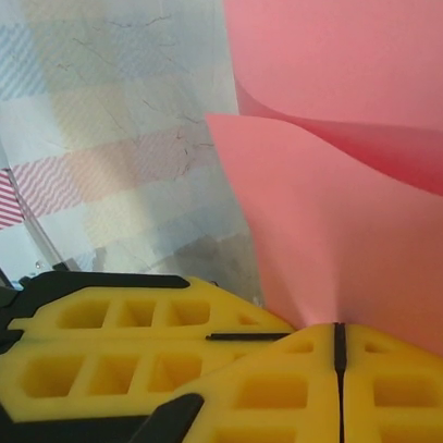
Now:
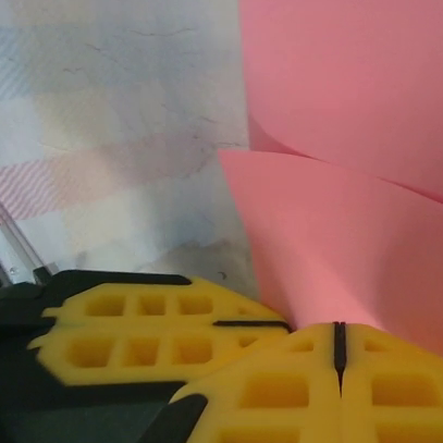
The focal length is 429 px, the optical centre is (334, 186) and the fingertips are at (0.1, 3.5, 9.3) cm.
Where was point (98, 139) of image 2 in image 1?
[93, 139]
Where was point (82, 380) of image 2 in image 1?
[35, 414]
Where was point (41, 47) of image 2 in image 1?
[36, 43]
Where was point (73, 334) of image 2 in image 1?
[37, 352]
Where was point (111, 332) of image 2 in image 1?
[83, 349]
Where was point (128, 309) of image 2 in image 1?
[110, 319]
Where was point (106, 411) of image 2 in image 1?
out of view
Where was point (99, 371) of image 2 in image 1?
[57, 402]
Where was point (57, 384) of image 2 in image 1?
[7, 419]
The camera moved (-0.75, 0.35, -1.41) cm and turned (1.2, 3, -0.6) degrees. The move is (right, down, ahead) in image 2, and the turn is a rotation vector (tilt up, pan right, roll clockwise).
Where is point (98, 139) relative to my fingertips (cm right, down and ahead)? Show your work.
Match in image 1: (93, 139)
Lens distortion: small
Without the rotation = (93, 139) rotated by (-1.2, -3, 0.6) degrees = (64, 144)
Parallax in x = 64 - 98 = -34 px
Pixels from centre = 64 - 334 = -270 px
Depth = (focal length × move right - pixels from centre × move ahead) / parallax = (429 × (-0.75) - (-270) × (-1.41)) / (-34) = (-321.75 - 380.7) / (-34) = -702.45 / (-34) = 20.7 cm
Right of the camera = (x - centre x) × depth / focal length = (98 - 334) × 20.7 / 429 = -11.4 cm
Down from the camera = (y - centre y) × depth / focal length = (139 - 186) × 20.7 / 429 = -2.3 cm
From the fingertips = (right, down, depth) - fingertips = (-11.4, -2.3, 20.7) - (0.1, 3.5, 9.3) = (-11.5, -5.8, 11.4) cm
Between the fingers? no
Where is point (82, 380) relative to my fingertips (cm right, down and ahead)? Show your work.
Match in image 1: (35, 414)
Lens distortion: small
Without the rotation = (35, 414) rotated by (-1.2, -3, 0.6) degrees = (-6, 432)
Parallax in x = -6 - 82 = -88 px
Pixels from centre = -6 - 334 = -340 px
Depth = (focal length × move right - pixels from centre × move ahead) / parallax = (429 × (-0.75) - (-340) × (-1.41)) / (-88) = (-321.75 - 479.4) / (-88) = -801.15 / (-88) = 9.1 cm
Right of the camera = (x - centre x) × depth / focal length = (82 - 334) × 9.1 / 429 = -5.3 cm
Down from the camera = (y - centre y) × depth / focal length = (380 - 186) × 9.1 / 429 = 4.1 cm
From the fingertips = (right, down, depth) - fingertips = (-5.3, 4.1, 9.1) - (0.1, 3.5, 9.3) = (-5.4, 0.6, -0.2) cm
Between the fingers? no
